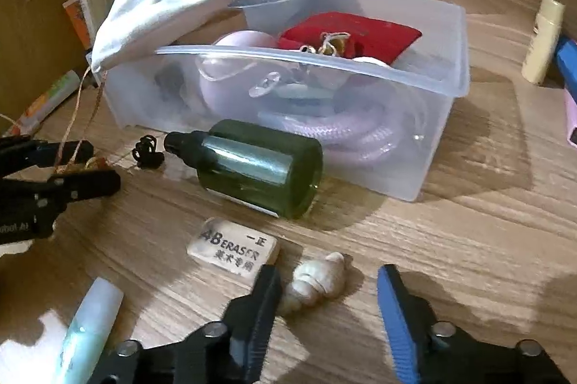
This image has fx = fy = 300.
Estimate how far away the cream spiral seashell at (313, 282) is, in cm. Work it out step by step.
Physical size ≈ 1.9 cm
Edges: (305, 260), (321, 302)
Size in pixels = √((321 - 305)² + (302 - 260)²) = 45 px
Distance from the camera = focal length · physical size / size in pixels = 300 · 1.9 / 45 = 12.7 cm
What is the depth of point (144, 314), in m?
0.116
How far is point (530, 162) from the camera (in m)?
0.173
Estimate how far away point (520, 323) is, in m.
0.108
